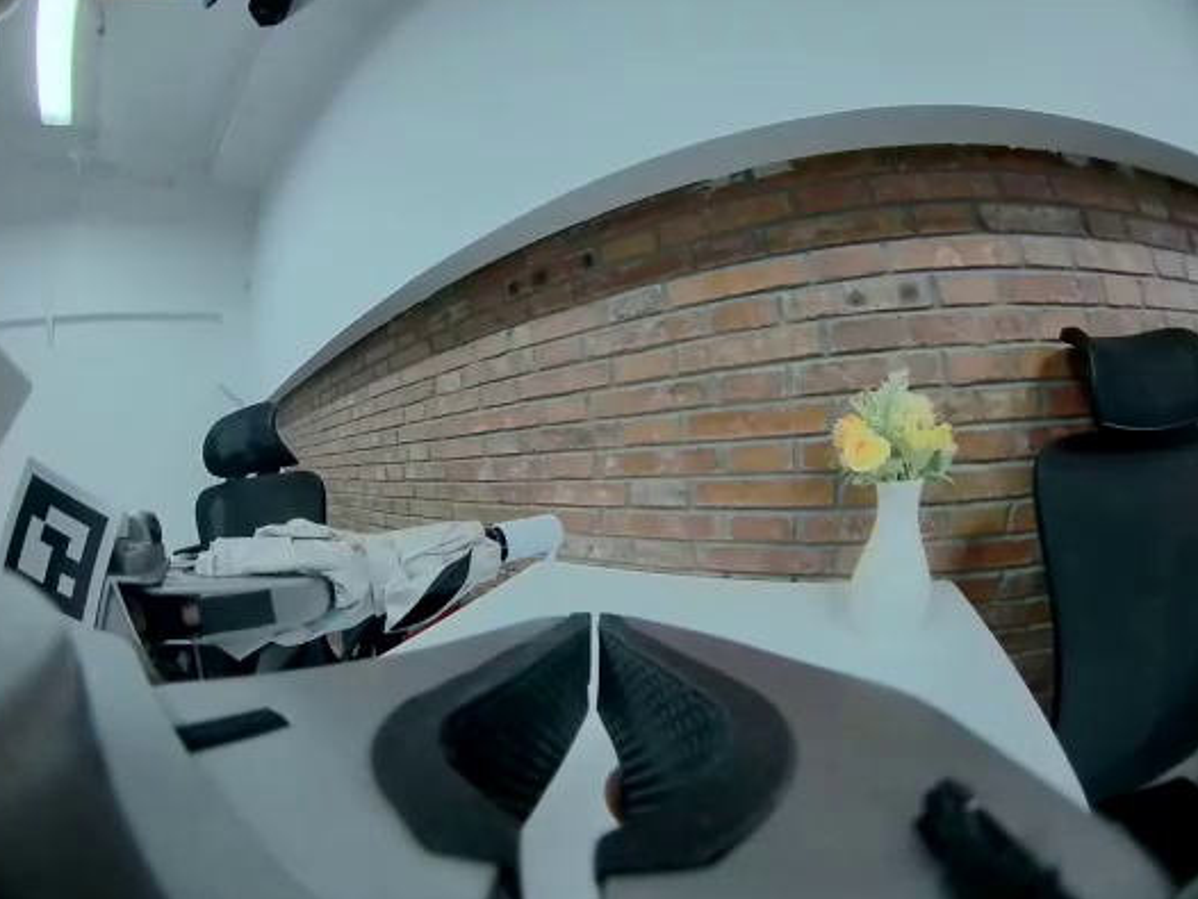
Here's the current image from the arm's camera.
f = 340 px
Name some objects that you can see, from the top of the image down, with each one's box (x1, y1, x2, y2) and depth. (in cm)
1. yellow flower bouquet: [834, 369, 957, 483]; 29.9 cm
2. white vase: [850, 480, 932, 637]; 32.7 cm
3. white cloth: [196, 519, 501, 642]; 18.3 cm

